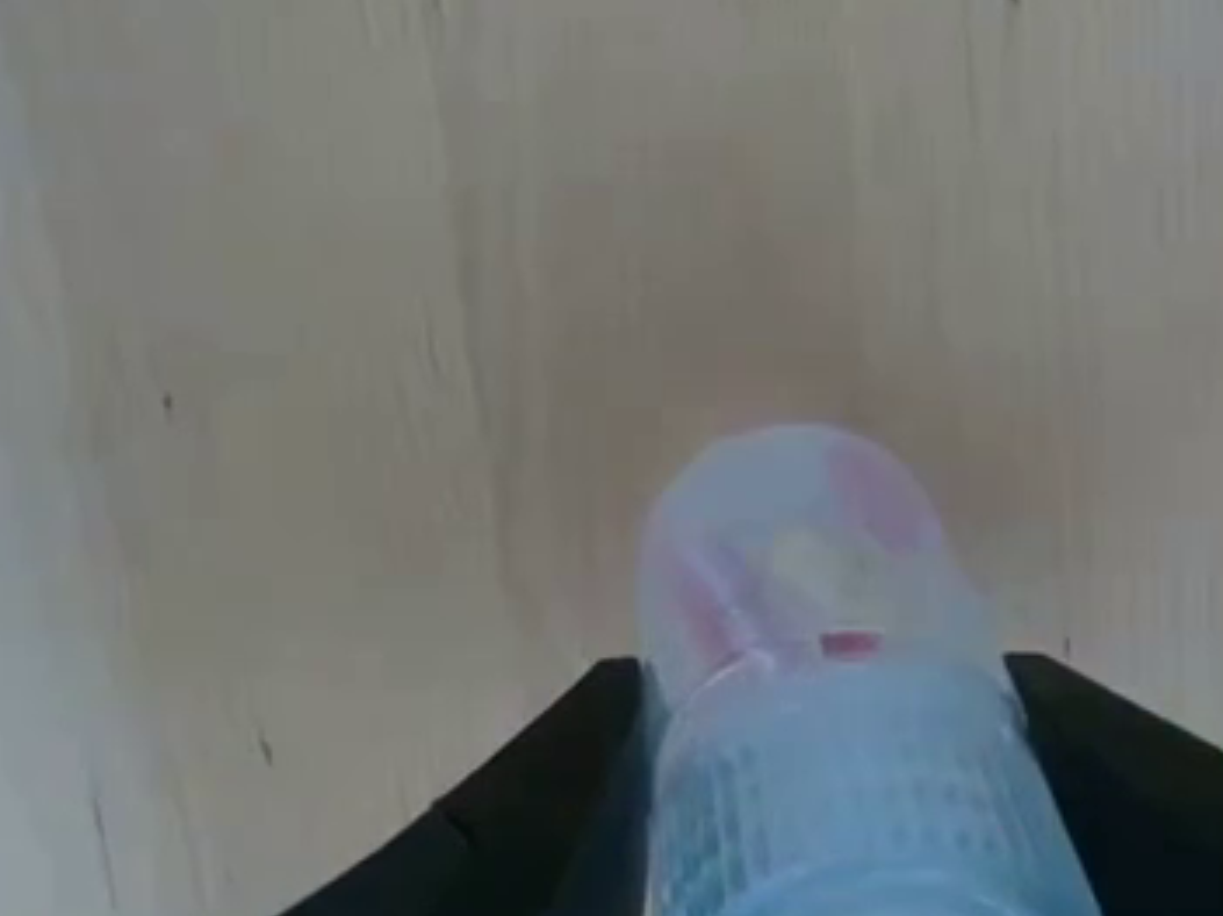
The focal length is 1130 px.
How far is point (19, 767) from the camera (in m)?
0.15
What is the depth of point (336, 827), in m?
0.15
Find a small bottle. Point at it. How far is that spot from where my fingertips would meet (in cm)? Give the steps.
Where the fingertips would meet: pixel (831, 713), depth: about 10.9 cm
Small bottle: pixel (876, 910), depth: about 7.5 cm
Forward = object depth - fingertip depth = 7.5 - 10.9 = -3.4 cm
Right of the fingertips: about 0.0 cm
Down from the fingertips: about 0.8 cm
Straight-line distance = sqrt(forward^2 + right^2 + down^2) = sqrt((-3.4)^2 + 0.0^2 + 0.8^2) = 3.5 cm
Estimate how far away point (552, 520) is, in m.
0.14
